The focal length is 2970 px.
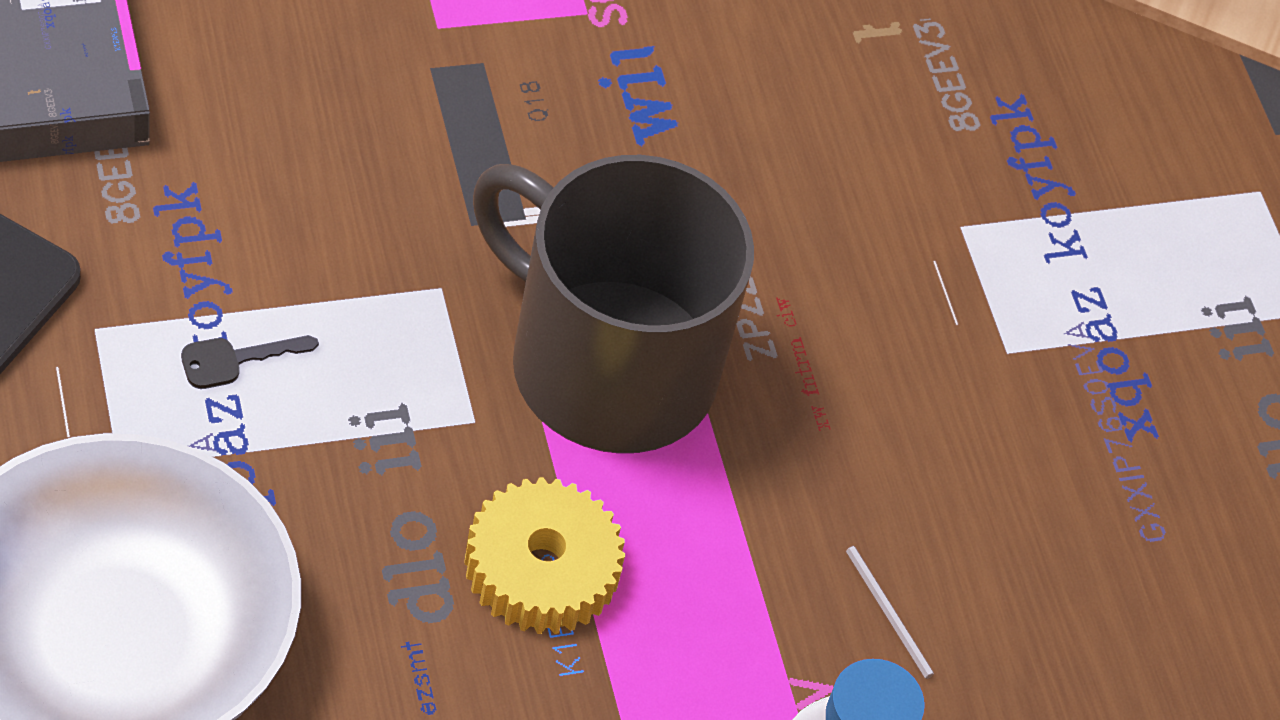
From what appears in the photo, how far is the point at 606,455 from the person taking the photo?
45.62 inches

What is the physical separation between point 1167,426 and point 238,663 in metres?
0.39

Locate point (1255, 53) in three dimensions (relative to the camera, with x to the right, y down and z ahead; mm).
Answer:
(274, -137, 1322)

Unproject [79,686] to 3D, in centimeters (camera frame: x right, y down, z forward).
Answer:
(-20.2, 11.7, 106.7)

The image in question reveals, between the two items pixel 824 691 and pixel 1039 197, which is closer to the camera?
pixel 824 691

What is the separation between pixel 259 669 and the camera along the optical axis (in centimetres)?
106.3

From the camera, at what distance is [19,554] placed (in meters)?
1.09

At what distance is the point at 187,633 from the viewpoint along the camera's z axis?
3.559ft

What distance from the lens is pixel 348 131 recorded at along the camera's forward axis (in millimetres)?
1231

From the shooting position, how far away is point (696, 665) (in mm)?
1111

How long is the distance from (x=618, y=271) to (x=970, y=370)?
14.9 cm

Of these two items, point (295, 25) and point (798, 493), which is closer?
point (798, 493)

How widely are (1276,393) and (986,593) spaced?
0.547ft

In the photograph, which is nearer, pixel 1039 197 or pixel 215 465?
pixel 215 465

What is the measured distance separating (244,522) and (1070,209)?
39.0cm

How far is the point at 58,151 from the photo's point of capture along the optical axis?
1202 mm

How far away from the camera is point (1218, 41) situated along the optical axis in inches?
52.17
